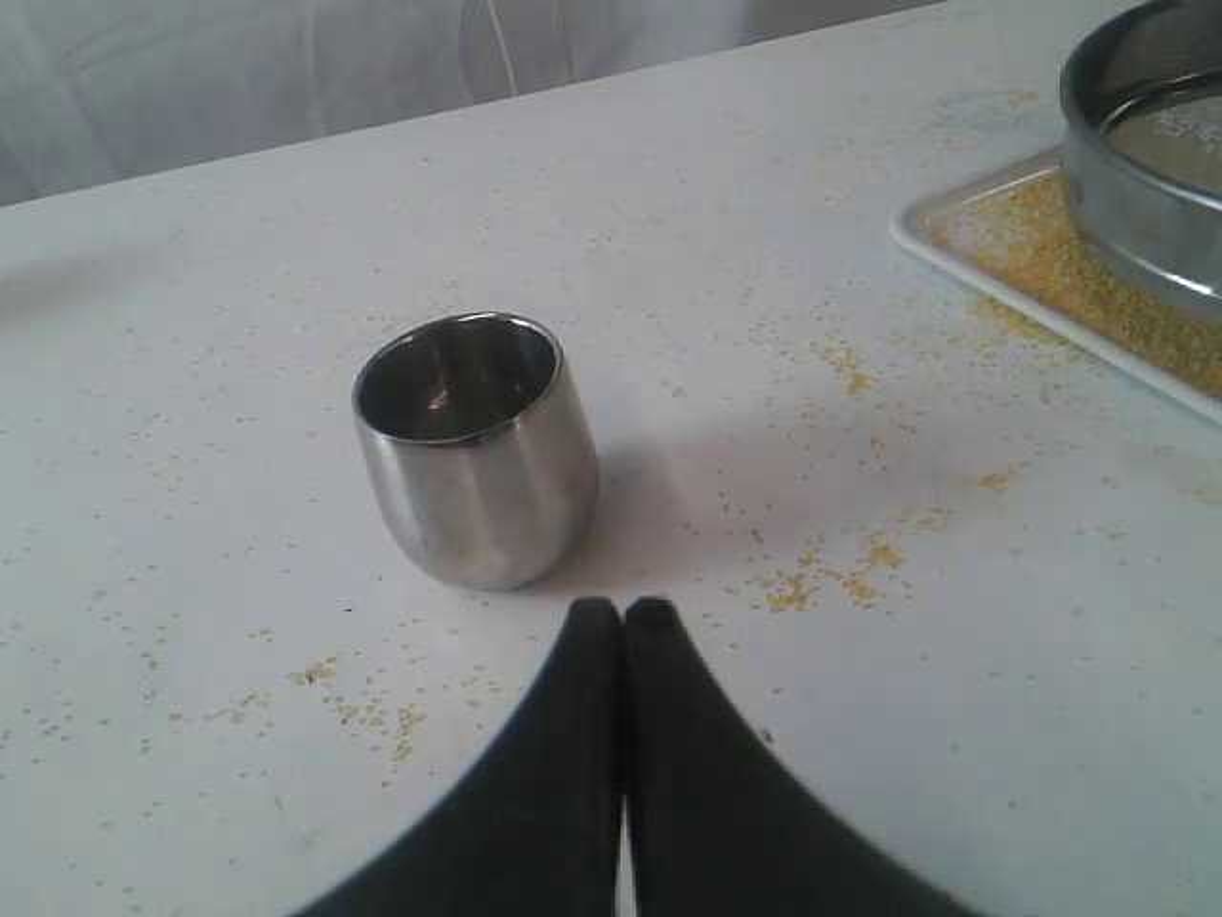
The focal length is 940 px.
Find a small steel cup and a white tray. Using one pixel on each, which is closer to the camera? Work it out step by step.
Small steel cup: pixel (478, 444), depth ≈ 26.8 cm
White tray: pixel (913, 228), depth ≈ 46.4 cm
Depths: 26.8 < 46.4
Closer: small steel cup
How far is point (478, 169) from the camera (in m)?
0.60
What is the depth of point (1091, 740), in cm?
25.3
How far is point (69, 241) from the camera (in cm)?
59.6
